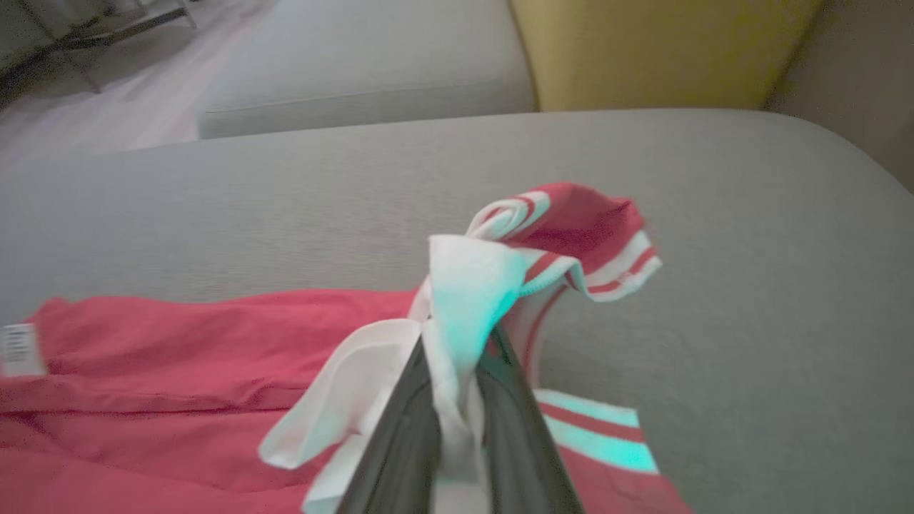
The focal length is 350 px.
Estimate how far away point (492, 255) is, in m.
0.084
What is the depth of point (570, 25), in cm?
43.6
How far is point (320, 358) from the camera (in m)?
0.204
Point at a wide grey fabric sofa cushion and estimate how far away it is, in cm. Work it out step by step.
Position in the image: (347, 61)
Edges: (224, 70), (520, 46)
Size in pixels = √((520 − 224)² + (70 − 46)²) = 297 px
Actual size ≈ 50.2 cm
Distance from the camera = focal length × actual size ÷ size in pixels = 350 × 50.2 ÷ 297 = 59.2 cm
